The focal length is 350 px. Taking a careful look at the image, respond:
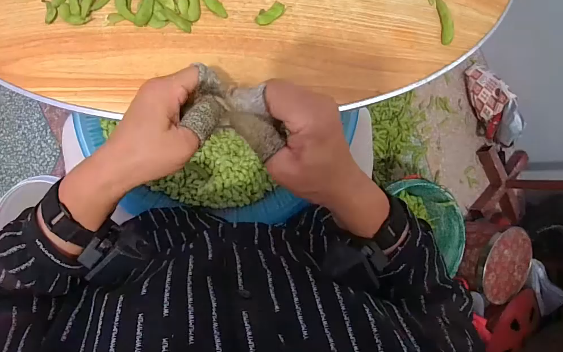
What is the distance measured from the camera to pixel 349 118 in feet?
1.584

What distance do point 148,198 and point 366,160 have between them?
0.358 m

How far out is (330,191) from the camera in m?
0.245

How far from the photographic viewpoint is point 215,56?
1.021ft

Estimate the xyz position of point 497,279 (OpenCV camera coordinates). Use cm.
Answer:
(68.9, 33.5, 90.5)

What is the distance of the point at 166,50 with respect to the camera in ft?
0.994

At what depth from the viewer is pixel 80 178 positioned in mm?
222

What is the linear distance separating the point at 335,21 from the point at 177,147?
8.51 inches

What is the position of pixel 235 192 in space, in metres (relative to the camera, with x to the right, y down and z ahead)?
(-0.073, 0.026, 0.553)

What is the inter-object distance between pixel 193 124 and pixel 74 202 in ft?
0.350

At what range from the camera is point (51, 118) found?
95.3cm

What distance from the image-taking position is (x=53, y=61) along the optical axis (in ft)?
0.931

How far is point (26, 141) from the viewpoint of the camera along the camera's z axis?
947 millimetres

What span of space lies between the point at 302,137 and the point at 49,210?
19.8cm

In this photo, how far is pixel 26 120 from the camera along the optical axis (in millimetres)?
947

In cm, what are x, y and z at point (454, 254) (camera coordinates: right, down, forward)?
(44.8, 20.7, 79.8)

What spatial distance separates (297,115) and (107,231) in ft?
0.553
